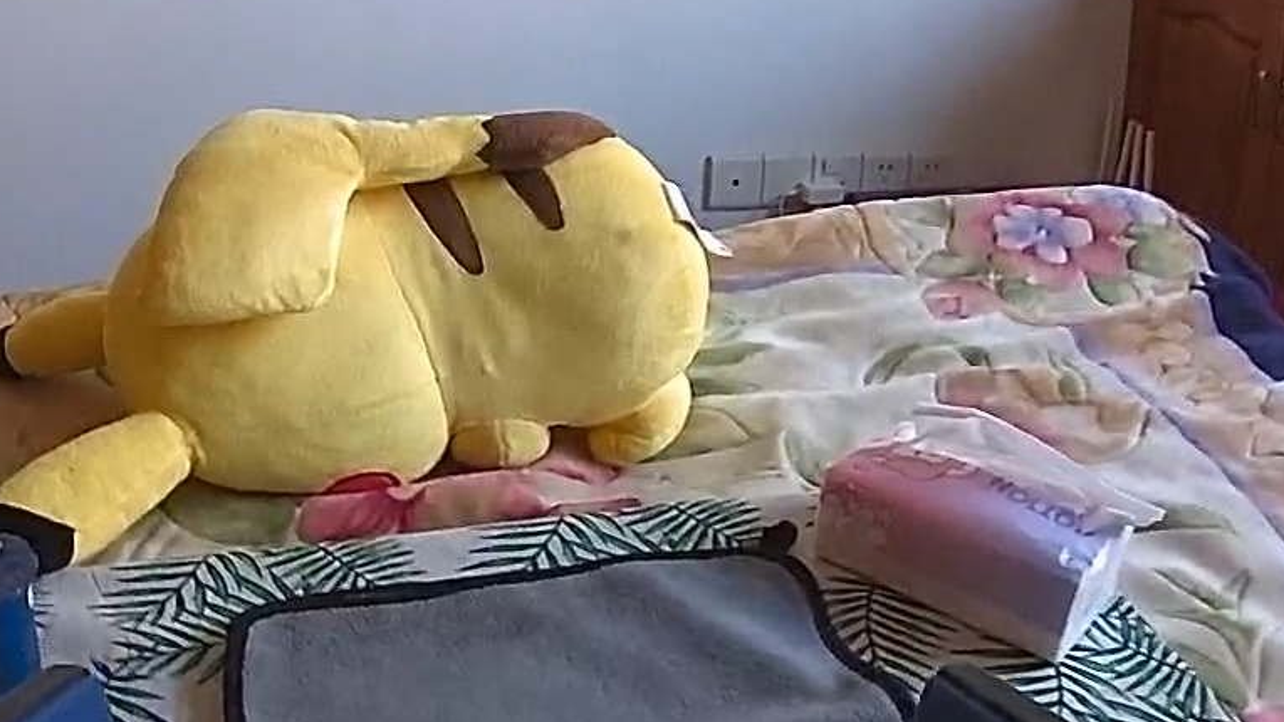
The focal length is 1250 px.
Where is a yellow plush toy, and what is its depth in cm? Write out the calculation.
Position in the image: (338, 296)
Edge pixels: (288, 113), (353, 475)
Size in pixels = sqrt((353 - 288)**2 + (475 - 113)**2) = 368 px
Actual size ~ 22.1 cm
Distance = focal length * actual size / size in pixels = 1250 * 22.1 / 368 = 75.1 cm
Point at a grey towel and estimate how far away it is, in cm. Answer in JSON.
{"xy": [626, 690], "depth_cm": 55.4}
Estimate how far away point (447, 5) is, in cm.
167.0
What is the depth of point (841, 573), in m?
0.652
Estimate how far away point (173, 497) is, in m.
0.736
